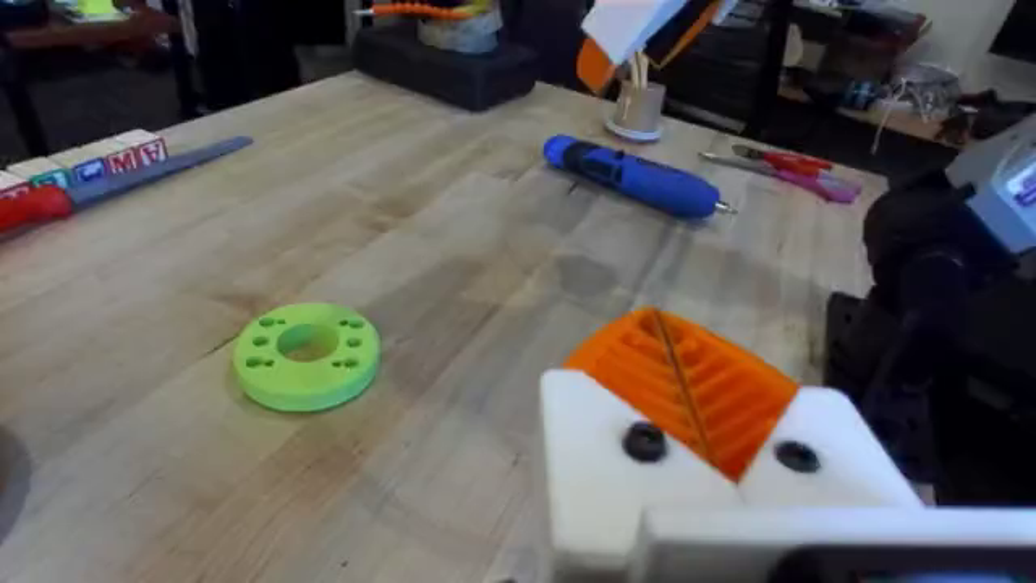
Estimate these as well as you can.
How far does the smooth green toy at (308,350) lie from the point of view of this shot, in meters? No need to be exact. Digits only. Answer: 0.40
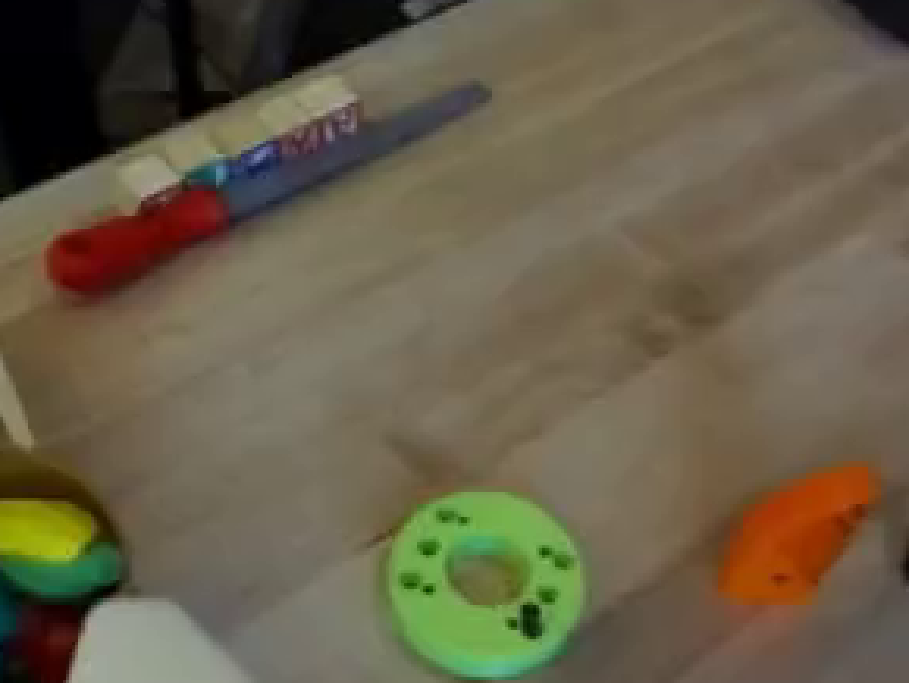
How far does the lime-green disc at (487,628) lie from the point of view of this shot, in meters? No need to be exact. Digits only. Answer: 0.49
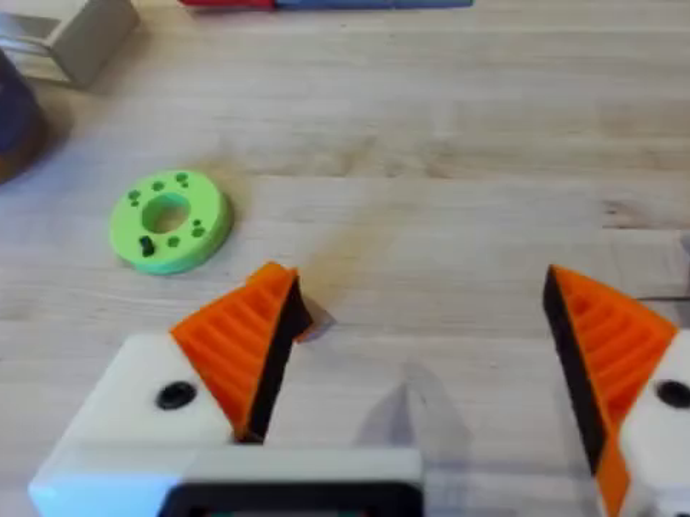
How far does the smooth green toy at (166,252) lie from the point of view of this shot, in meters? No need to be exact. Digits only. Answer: 0.39
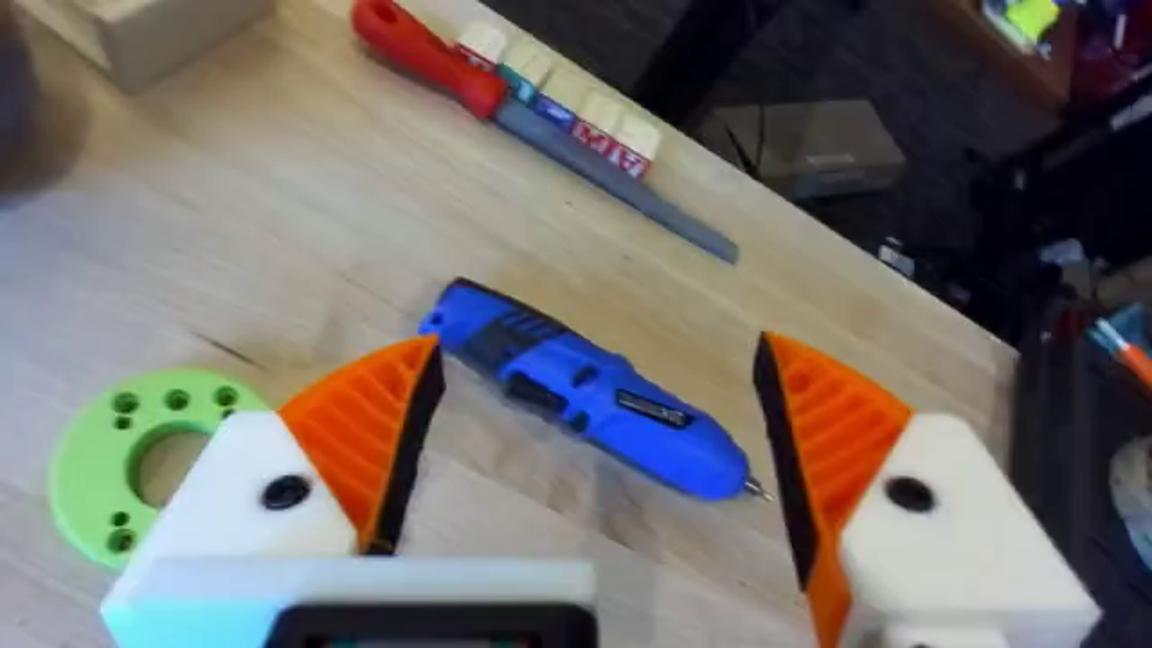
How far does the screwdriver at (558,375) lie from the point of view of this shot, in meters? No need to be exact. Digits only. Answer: 0.36
